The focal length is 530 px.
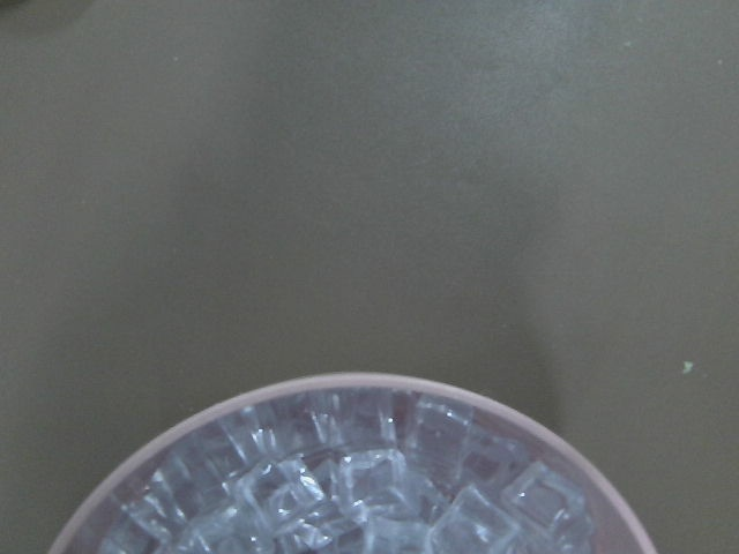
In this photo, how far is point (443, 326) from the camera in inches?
9.95

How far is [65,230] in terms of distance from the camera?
23.9 centimetres

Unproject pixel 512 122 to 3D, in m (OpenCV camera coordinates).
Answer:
(0.066, -0.071, 0.250)

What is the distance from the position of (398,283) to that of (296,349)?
57 millimetres

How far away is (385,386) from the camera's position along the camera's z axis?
0.179 metres

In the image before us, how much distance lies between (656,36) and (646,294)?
0.123 metres

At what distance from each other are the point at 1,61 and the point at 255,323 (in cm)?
16.0

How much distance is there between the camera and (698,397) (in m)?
0.263

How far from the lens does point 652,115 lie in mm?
254

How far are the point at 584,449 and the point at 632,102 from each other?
0.553 feet

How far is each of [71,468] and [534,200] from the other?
248 mm

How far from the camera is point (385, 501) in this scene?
0.191 metres

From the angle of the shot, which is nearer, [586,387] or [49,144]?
[49,144]

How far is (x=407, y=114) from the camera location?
0.809 ft

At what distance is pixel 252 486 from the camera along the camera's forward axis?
181 mm

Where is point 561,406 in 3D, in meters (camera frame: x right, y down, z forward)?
(0.092, 0.064, 0.258)

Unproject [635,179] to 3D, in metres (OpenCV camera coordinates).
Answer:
(0.127, -0.046, 0.255)

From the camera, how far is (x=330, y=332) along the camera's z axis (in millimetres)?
249

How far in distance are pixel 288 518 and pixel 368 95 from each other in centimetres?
18.0
